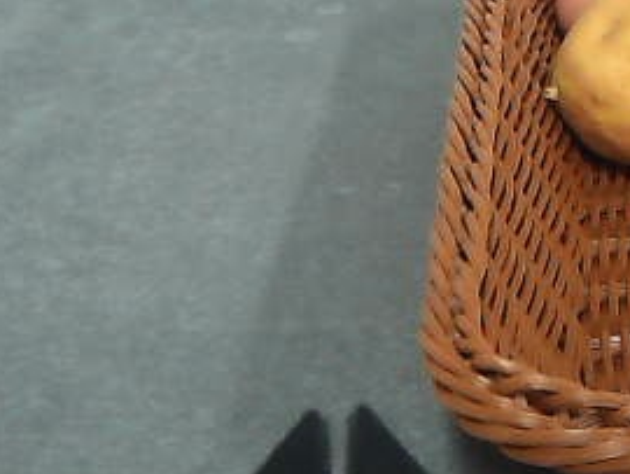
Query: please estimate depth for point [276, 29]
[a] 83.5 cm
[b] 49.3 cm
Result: b
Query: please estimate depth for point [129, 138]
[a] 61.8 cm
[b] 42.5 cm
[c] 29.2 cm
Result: b
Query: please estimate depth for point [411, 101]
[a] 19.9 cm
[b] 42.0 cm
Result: b
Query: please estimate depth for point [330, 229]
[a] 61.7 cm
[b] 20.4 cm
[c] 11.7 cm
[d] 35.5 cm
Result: d
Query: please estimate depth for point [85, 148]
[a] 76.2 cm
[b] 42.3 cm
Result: b
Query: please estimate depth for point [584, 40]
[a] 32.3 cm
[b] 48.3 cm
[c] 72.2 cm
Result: a
